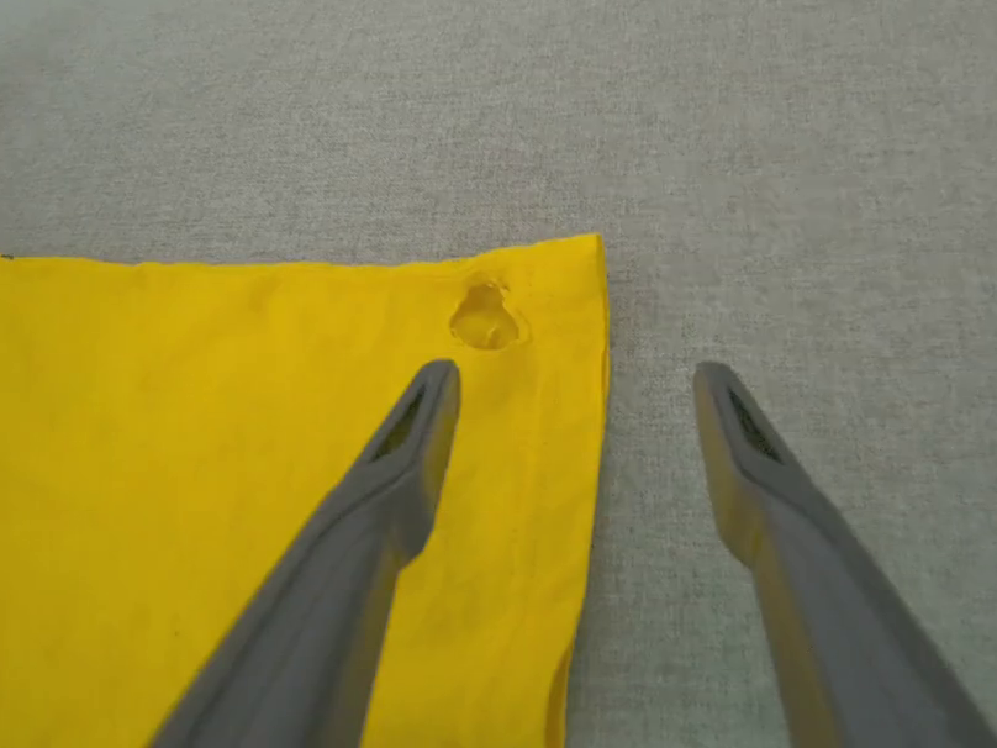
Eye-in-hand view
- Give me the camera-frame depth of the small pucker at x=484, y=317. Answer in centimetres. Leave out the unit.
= 16.4
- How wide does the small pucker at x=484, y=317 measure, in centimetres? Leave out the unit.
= 1.9
